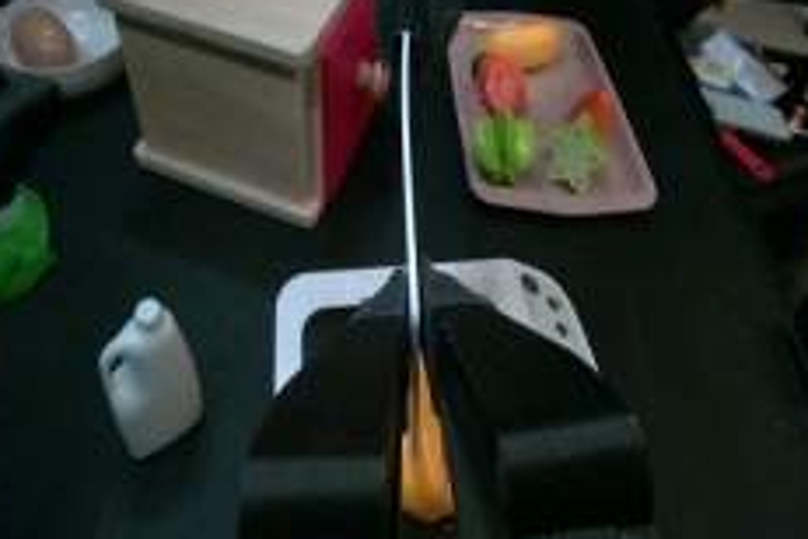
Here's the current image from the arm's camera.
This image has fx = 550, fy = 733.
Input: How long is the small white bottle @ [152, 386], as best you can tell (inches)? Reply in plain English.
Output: From one end to the other, the small white bottle @ [152, 386] is roughly 2.4 in.
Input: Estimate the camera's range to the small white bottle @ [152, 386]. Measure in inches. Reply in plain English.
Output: As far as I can tell, the small white bottle @ [152, 386] is 10.8 in from the camera.
